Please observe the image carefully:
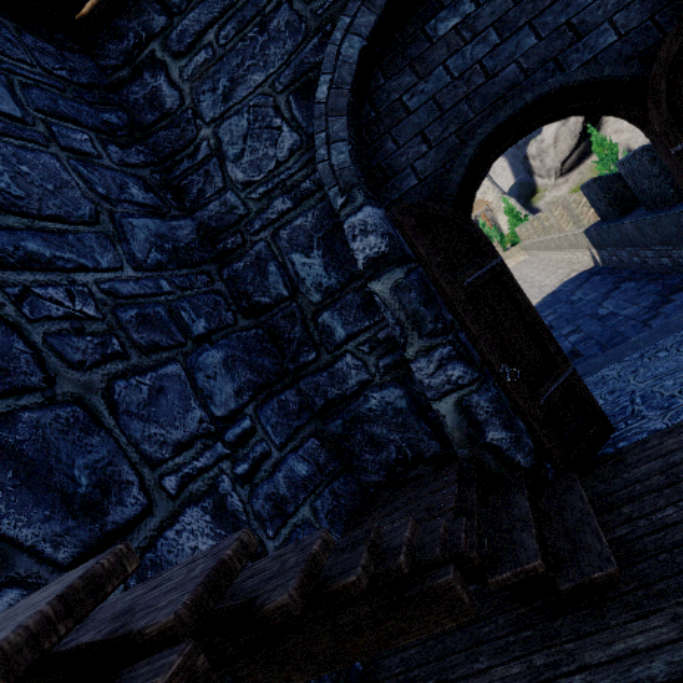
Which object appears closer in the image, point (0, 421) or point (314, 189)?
point (0, 421)

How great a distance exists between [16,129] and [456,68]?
3.51m

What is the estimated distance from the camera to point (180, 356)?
135 inches

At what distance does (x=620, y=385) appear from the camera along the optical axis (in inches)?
195

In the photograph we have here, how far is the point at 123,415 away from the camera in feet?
8.94

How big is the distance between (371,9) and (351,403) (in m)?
3.37

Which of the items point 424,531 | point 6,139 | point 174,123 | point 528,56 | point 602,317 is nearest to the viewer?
point 424,531

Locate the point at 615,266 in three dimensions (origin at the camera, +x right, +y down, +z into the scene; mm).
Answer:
(6359, -1773, 10855)

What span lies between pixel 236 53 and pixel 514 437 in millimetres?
4148

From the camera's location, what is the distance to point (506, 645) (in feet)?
9.13

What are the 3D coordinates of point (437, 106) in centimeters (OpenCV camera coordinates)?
(87, -213, 414)

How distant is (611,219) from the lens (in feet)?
32.7

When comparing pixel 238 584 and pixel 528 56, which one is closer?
pixel 238 584

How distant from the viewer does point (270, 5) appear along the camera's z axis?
3.99 meters

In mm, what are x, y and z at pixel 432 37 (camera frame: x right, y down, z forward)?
(815, -2713, 4039)

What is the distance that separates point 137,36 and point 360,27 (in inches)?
88.8

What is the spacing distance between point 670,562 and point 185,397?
9.86ft

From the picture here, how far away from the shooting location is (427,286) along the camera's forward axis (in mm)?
4006

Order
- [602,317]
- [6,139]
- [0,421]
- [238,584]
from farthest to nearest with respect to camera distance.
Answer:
[602,317] → [6,139] → [0,421] → [238,584]

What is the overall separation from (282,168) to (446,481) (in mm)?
3019

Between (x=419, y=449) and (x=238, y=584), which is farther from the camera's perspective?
(x=419, y=449)

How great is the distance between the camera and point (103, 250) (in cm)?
331

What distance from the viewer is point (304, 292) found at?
4.39 metres
